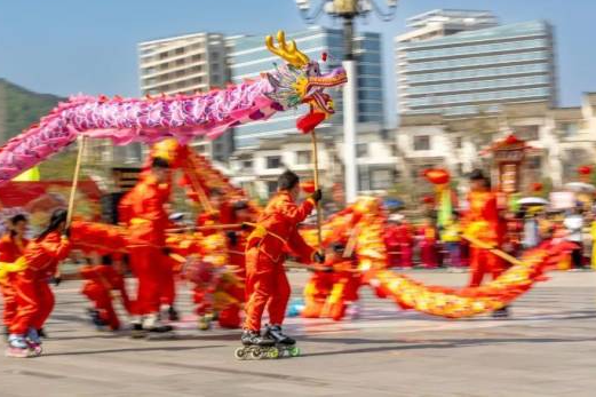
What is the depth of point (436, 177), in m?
14.648
